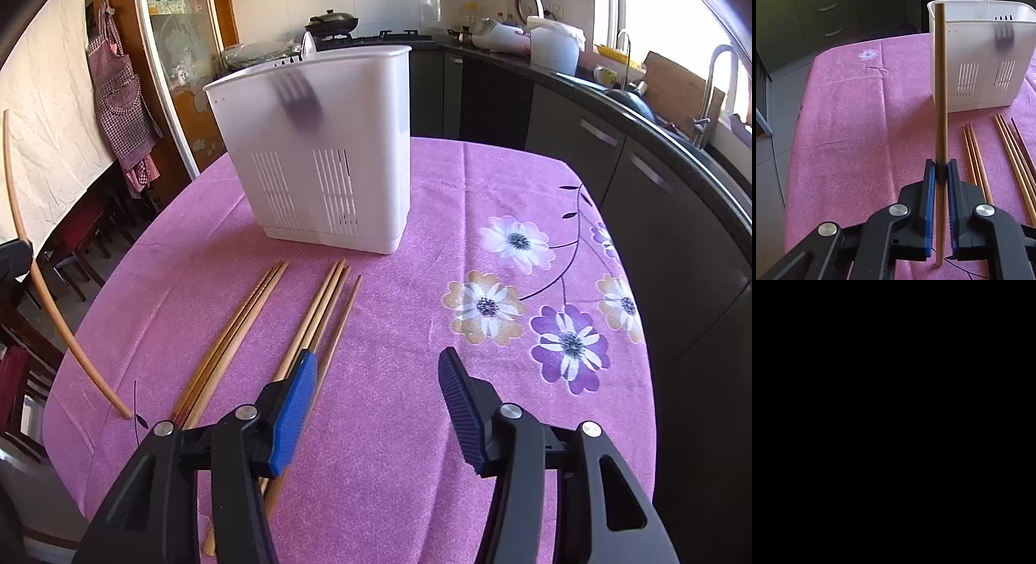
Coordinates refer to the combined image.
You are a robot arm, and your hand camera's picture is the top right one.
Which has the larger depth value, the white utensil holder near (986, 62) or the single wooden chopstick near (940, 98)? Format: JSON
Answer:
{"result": "white utensil holder"}
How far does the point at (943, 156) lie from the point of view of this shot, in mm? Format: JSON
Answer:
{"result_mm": 116}
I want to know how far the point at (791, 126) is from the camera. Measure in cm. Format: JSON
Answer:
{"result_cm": 135.4}
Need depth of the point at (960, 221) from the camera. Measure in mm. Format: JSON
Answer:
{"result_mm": 79}
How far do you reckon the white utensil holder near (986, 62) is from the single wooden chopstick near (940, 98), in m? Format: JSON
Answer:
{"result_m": 0.188}
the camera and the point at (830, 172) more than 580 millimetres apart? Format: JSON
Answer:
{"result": false}
